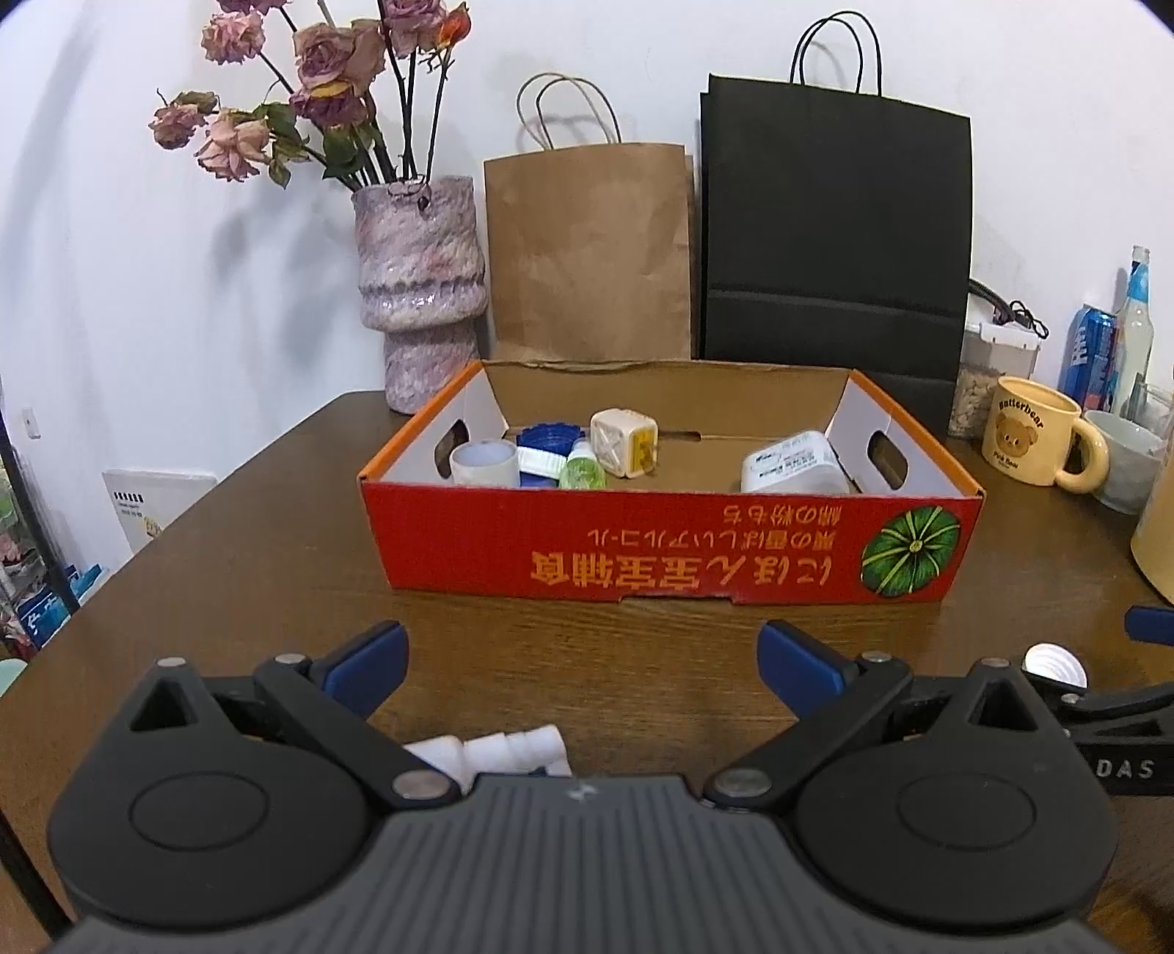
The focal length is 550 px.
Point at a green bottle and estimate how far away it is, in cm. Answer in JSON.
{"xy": [577, 468], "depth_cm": 35.9}
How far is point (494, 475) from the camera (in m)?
0.34
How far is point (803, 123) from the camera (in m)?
0.37
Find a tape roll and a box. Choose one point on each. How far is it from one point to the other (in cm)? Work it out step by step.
Tape roll: pixel (478, 461), depth: about 35.4 cm
Box: pixel (679, 531), depth: about 25.7 cm
Offset across the image: about 12.0 cm
Depth offset = 35.4 - 25.7 = 9.7 cm
Distance = sqrt(offset across the image^2 + depth offset^2) = sqrt(12.0^2 + 9.7^2) = 15.4 cm
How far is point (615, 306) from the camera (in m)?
0.51
